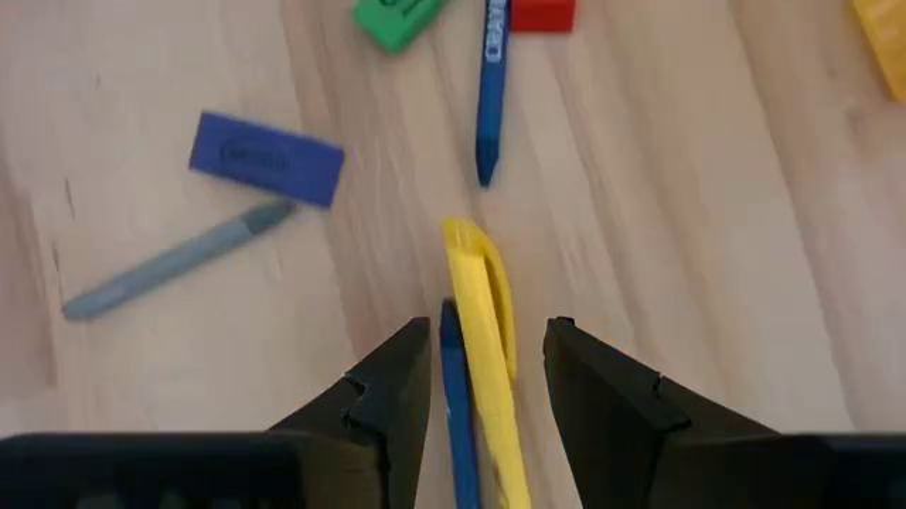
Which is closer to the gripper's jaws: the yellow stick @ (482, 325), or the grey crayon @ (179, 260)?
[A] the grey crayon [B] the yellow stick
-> [B] the yellow stick
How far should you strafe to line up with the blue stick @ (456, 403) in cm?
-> left by 0.8 centimeters
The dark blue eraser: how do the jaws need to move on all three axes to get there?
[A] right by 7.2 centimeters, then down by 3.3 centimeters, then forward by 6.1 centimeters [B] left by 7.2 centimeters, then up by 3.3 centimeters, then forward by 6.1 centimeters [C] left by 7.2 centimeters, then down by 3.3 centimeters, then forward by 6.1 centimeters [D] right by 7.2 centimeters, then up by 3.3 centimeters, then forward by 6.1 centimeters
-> [B] left by 7.2 centimeters, then up by 3.3 centimeters, then forward by 6.1 centimeters
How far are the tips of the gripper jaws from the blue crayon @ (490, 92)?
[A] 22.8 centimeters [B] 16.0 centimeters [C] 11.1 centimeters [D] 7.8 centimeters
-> [D] 7.8 centimeters
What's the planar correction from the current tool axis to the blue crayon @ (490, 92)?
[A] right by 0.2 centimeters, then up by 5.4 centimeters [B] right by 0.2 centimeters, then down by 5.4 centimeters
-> [A] right by 0.2 centimeters, then up by 5.4 centimeters
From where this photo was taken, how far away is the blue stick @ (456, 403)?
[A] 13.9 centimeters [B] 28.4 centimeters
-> [A] 13.9 centimeters
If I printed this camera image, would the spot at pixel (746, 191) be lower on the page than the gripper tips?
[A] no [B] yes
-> [A] no
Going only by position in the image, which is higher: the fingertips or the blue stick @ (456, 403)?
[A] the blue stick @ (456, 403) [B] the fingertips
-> [B] the fingertips
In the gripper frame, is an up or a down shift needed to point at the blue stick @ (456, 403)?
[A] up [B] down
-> [B] down
